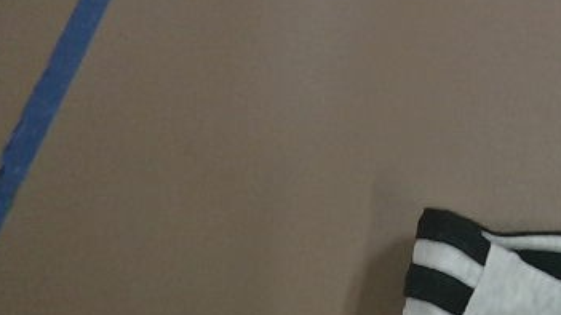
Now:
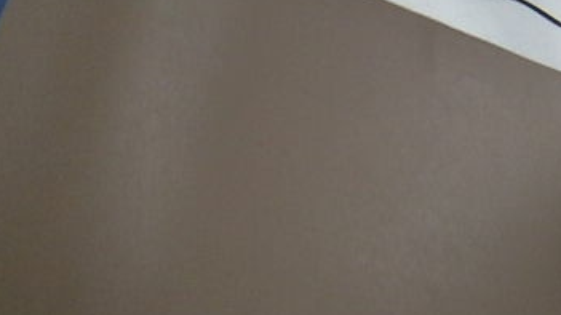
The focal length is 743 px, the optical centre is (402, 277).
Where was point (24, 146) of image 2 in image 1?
out of view
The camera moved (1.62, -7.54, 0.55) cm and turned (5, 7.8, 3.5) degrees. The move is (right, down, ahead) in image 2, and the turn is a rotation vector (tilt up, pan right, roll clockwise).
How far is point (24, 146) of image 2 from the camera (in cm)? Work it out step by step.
In image 1: out of view, so can't triangulate
Depth ≈ 30.0 cm
